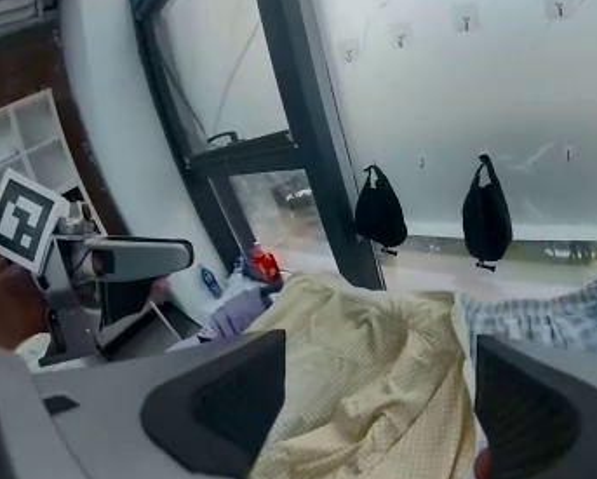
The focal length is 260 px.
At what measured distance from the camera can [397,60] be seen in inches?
19.54

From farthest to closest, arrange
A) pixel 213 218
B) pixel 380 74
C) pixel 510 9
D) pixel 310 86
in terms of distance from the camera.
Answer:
pixel 213 218 > pixel 310 86 > pixel 380 74 > pixel 510 9

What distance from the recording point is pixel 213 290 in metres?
1.520

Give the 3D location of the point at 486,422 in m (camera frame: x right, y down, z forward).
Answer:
(0.058, 0.065, 0.065)

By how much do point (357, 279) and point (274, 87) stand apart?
669 millimetres

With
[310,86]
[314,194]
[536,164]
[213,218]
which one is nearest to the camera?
[536,164]

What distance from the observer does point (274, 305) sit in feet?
1.846

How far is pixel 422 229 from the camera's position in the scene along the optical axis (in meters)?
0.706

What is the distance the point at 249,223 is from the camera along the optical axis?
142.5cm

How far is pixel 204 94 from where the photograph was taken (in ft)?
3.326

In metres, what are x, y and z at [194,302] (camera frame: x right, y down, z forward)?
(-0.634, 0.376, 1.626)

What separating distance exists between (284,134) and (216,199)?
833 millimetres

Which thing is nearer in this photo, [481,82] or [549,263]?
[481,82]

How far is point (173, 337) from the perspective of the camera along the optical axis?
203.5 centimetres

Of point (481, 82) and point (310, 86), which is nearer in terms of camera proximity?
point (481, 82)

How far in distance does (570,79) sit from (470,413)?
23.56 inches

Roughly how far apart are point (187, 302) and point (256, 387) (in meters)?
1.899

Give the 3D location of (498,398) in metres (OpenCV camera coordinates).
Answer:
(0.056, 0.051, 0.059)

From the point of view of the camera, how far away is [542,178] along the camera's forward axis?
40.5 centimetres

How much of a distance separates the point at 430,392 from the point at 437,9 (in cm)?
68.3

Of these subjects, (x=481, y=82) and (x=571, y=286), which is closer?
(x=481, y=82)

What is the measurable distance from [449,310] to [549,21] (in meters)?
0.568

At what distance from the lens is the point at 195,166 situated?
1.281 metres
